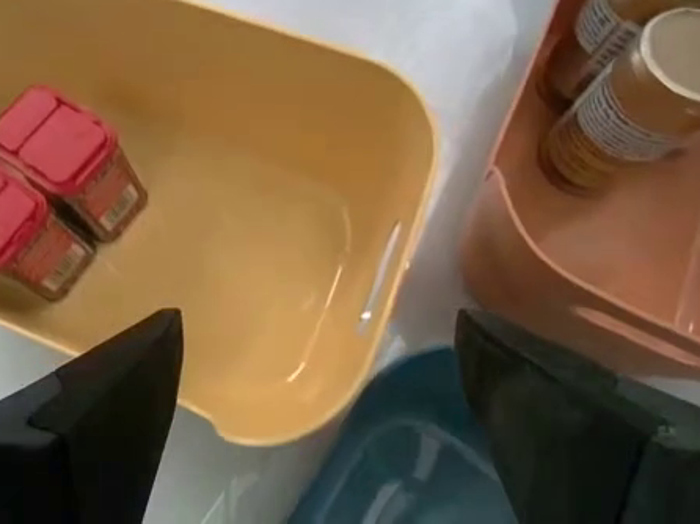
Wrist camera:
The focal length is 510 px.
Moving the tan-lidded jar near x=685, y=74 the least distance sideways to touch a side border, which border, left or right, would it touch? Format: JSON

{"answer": "right"}

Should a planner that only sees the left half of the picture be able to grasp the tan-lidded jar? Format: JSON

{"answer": "no"}

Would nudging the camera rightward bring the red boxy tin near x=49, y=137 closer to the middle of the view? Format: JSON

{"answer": "no"}

